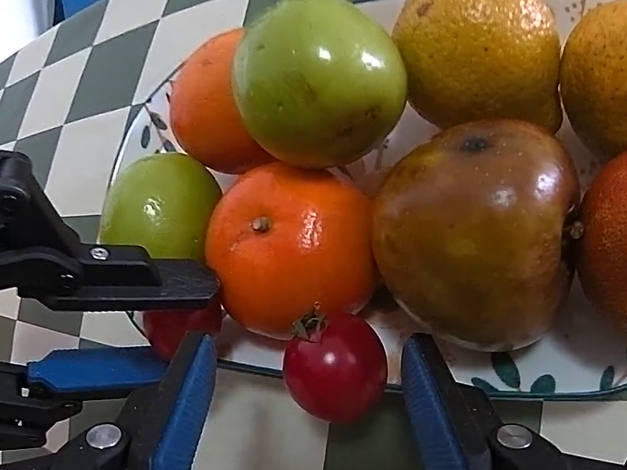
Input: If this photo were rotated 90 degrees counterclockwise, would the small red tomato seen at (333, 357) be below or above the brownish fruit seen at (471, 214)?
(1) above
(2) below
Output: 2
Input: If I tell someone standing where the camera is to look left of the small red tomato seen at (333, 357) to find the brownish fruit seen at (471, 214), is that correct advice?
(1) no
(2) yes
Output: 1
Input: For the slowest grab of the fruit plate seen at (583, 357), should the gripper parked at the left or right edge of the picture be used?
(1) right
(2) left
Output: 2
